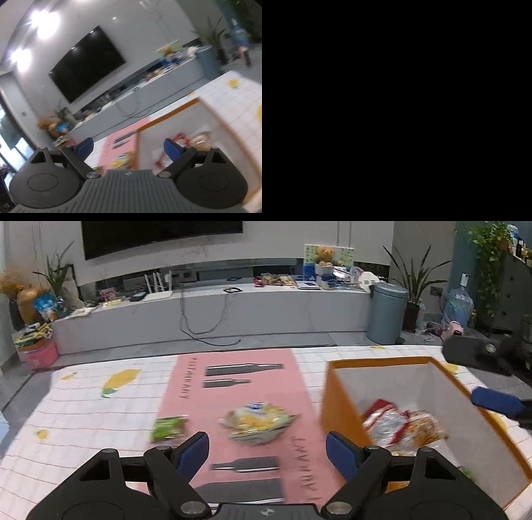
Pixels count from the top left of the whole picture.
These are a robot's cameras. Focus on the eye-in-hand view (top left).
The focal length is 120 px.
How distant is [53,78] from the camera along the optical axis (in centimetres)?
174.4

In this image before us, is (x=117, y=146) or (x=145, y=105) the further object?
(x=145, y=105)

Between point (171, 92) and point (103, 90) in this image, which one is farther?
point (103, 90)

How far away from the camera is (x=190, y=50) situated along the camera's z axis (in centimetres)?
132.5

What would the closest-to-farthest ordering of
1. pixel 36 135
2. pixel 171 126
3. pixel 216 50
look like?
pixel 171 126 < pixel 216 50 < pixel 36 135

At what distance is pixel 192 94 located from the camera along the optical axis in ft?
1.761

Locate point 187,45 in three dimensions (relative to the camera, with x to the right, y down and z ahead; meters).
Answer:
(0.835, -0.933, 1.460)

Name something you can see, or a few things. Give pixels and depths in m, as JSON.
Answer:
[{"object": "yellow-green bag", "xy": [123, 161], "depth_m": 0.378}, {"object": "orange box", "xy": [172, 113], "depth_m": 0.331}]

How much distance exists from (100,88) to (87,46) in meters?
0.688

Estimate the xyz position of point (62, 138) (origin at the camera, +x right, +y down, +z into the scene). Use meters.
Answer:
(-1.212, 0.507, 1.958)

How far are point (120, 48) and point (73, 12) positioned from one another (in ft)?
3.434

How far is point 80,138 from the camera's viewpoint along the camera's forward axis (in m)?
2.047

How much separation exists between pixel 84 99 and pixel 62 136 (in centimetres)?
82.1

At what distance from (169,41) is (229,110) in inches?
60.27

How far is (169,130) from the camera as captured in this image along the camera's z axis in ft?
1.152

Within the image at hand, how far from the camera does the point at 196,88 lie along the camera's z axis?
1.327 m

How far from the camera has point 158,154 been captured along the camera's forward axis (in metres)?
0.370

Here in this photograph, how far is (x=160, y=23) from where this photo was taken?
135.4 centimetres
